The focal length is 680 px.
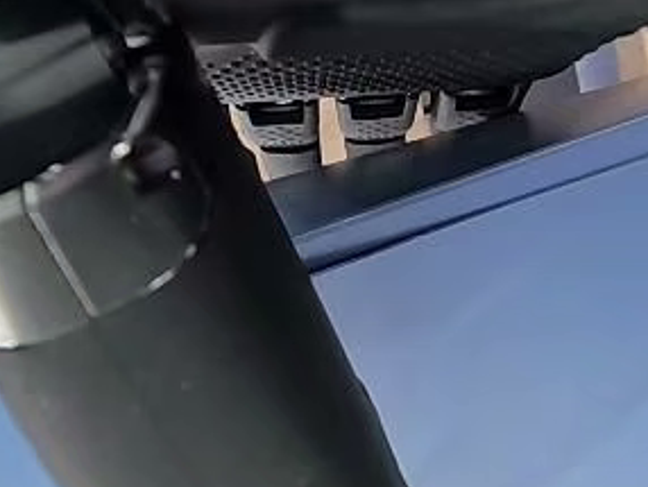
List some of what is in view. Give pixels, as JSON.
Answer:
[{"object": "blue cover", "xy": [631, 454]}]

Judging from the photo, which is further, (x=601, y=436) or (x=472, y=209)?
(x=601, y=436)

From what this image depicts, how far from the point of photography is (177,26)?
0.199 ft

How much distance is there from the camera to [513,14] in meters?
0.062

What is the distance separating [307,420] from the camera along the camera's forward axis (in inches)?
2.60

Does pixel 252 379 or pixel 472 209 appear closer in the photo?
pixel 252 379

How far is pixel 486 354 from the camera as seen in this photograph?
10.5cm

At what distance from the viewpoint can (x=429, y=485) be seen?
0.358 feet

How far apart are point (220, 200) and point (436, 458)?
66 millimetres

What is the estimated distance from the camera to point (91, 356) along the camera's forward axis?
0.188 ft

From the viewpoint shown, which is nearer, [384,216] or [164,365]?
[164,365]

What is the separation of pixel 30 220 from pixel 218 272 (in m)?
0.016

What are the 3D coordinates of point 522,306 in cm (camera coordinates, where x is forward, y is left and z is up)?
(10.4, -2.9, -1.0)

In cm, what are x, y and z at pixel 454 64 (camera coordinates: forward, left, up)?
(7.6, -1.4, 1.9)

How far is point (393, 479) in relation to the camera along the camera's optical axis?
3.00 inches

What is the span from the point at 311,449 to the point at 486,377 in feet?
0.155

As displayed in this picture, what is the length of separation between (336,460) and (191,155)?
0.034m

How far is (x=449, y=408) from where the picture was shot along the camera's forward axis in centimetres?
10.6
